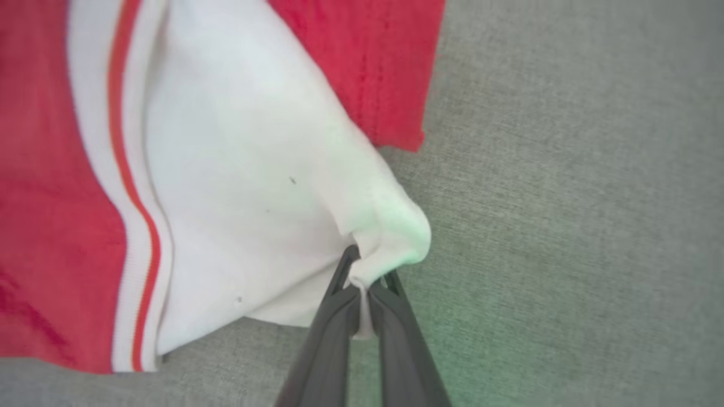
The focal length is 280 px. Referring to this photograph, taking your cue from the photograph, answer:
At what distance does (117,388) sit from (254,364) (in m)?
0.06

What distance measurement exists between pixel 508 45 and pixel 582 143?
55mm

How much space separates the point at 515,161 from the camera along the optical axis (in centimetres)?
11.7

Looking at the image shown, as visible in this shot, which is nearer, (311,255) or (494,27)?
(311,255)

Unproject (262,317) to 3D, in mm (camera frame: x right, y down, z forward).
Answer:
(-38, 36, 107)

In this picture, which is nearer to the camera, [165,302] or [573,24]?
[165,302]

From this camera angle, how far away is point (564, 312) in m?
0.11

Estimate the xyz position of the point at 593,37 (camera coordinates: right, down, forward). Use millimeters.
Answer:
(111, -90, 127)

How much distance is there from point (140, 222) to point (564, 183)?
0.567 feet

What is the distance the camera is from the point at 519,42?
0.413 feet

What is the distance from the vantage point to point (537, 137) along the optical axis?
4.66 inches

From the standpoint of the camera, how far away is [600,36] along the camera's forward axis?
0.13m

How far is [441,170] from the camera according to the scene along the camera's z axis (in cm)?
11.6

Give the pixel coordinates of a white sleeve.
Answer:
(255,198)

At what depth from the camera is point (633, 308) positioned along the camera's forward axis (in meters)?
0.11

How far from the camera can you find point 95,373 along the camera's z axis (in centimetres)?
10.9

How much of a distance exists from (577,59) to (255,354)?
0.630 ft
